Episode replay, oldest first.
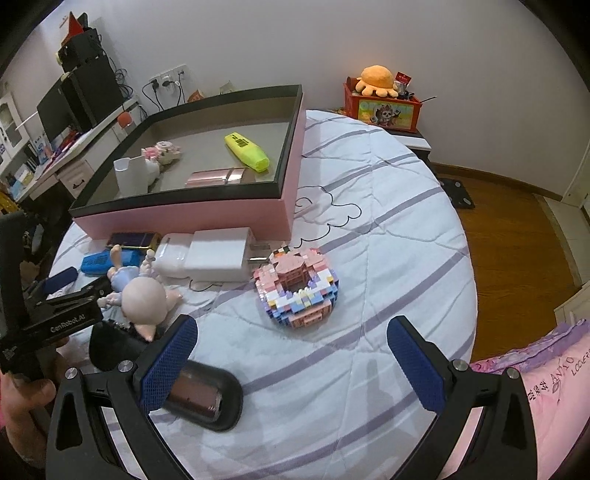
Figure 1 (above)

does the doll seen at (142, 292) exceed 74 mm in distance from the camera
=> yep
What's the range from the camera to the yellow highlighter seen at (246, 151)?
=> roughly 234 mm
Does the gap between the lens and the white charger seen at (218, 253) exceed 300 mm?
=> nope
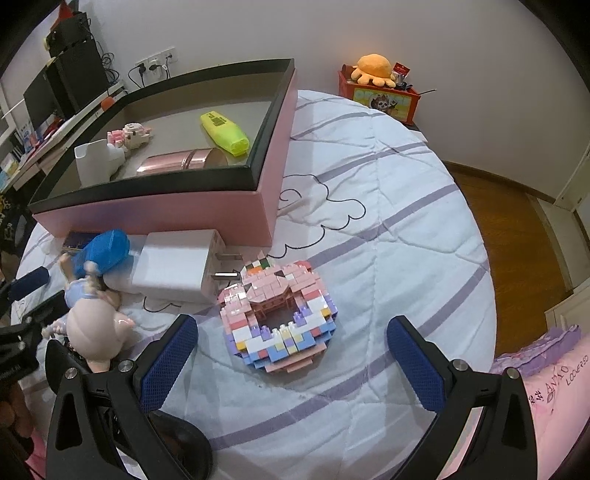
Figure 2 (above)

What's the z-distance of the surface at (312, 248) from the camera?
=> roughly 135 mm
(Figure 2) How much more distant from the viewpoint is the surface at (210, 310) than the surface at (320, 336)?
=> roughly 26 mm
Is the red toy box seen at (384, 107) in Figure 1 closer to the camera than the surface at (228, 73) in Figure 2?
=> nope
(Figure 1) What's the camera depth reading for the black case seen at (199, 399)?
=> roughly 113 mm
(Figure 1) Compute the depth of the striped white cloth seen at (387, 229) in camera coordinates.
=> roughly 180 mm
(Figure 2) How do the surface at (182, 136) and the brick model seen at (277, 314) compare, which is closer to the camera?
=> the brick model seen at (277, 314)
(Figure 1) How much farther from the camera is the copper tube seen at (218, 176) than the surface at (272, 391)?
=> roughly 45 mm
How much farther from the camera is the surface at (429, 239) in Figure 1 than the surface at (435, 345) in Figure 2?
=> 95 mm
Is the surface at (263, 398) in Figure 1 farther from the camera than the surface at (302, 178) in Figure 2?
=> nope
